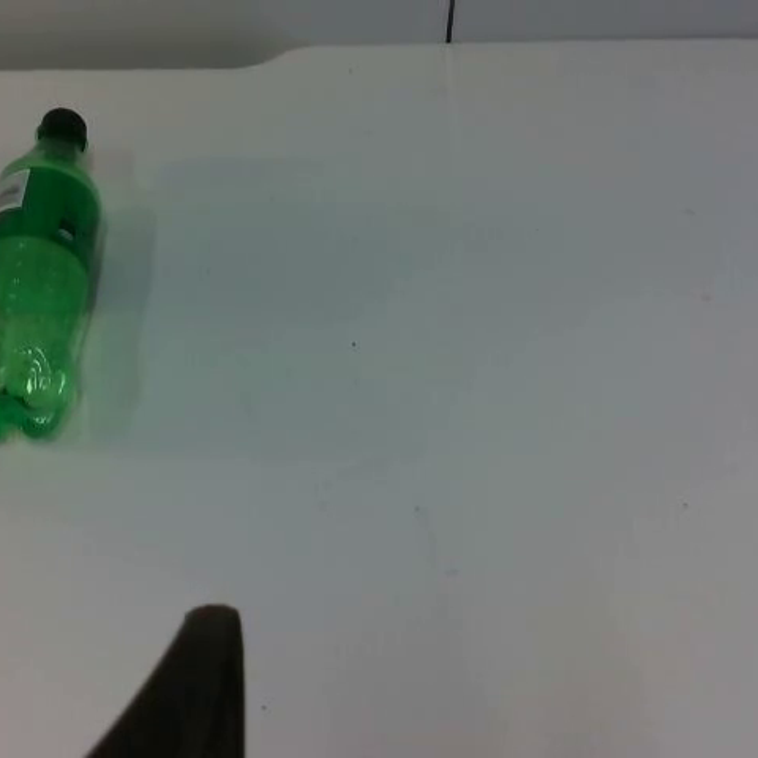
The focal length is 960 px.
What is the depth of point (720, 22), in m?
0.71
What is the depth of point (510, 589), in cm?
43.0
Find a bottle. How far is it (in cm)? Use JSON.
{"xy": [10, 371], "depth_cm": 46.7}
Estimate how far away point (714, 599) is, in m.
0.42
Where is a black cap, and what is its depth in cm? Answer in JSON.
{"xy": [59, 125], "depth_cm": 59.8}
